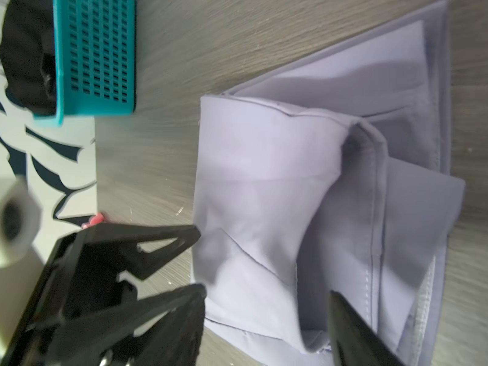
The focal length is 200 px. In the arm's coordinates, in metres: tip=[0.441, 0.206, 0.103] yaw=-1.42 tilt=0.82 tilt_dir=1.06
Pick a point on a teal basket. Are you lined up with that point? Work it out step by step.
Teal basket: pixel (94, 24)
Spot straight below the gripper: (334, 253)
Gap right in the image ≈ -0.325 m
Gap up in the image ≈ 0.270 m
Image right, in the arm's axes = (cos(yaw), sin(yaw)) = (cos(-1.42), sin(-1.42)) = (0.150, -0.989)
Image up, in the arm's axes = (-sin(yaw), cos(yaw)) = (0.989, 0.150)
Move = gap right * image right + gap up * image up = -0.325 * (0.150, -0.989) + 0.270 * (0.989, 0.150) = (0.218, 0.362) m
Target = tip + move = (0.441, 0.206) + (0.218, 0.362) = (0.659, 0.568) m
Distance to move = sqrt(0.218^2 + 0.362^2) = 0.423 m
Lined up (within 0.02 m)? 0.423 >= 0.02, so no
